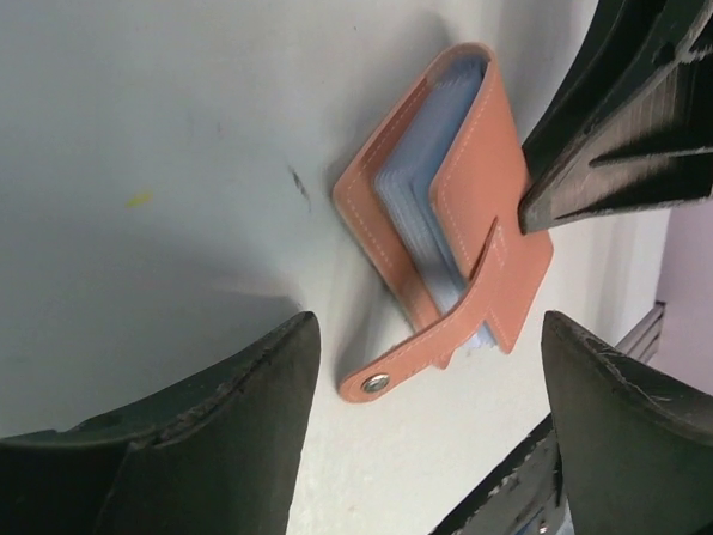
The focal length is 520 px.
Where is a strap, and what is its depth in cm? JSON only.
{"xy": [428, 347], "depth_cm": 17.3}
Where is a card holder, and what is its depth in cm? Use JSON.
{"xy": [432, 186], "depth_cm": 14.9}
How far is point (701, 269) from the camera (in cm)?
70.0
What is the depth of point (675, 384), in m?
0.09
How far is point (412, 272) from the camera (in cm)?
18.3
